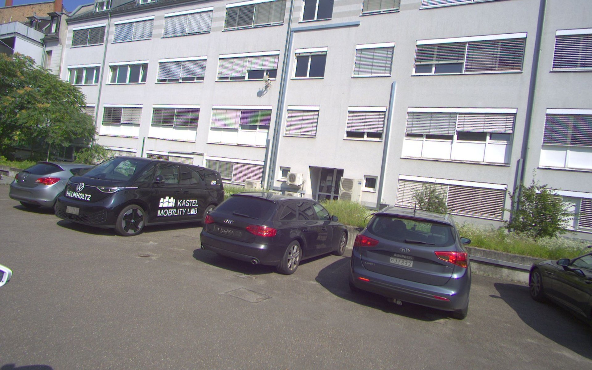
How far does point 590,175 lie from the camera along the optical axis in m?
11.5

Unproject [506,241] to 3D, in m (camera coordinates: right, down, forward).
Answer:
(5.72, 1.28, 8.34)

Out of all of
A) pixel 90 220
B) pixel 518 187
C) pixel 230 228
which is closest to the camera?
pixel 230 228

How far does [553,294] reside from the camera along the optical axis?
5.46 meters

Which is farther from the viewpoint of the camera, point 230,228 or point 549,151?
point 549,151

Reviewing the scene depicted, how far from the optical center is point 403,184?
14221 mm

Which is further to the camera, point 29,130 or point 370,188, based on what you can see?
point 29,130

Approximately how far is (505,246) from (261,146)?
12642mm

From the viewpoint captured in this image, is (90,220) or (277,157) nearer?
(90,220)

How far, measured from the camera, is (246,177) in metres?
17.7

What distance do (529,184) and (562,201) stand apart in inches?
48.6

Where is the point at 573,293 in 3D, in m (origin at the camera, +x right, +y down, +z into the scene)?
(4.45, 1.55, 4.91)

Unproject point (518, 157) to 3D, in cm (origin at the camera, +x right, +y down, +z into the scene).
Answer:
(901, -140, 1239)

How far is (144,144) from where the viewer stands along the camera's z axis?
2106 centimetres

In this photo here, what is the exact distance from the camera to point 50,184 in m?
8.15

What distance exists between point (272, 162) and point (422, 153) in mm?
7684

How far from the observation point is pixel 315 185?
17.2 metres

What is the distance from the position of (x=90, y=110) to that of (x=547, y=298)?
28.9 m

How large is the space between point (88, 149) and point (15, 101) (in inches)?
178

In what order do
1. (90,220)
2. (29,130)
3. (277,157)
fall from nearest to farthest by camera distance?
(90,220) < (277,157) < (29,130)

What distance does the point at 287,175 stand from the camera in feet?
52.3

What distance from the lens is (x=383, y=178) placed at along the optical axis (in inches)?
568

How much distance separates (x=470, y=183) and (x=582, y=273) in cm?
885
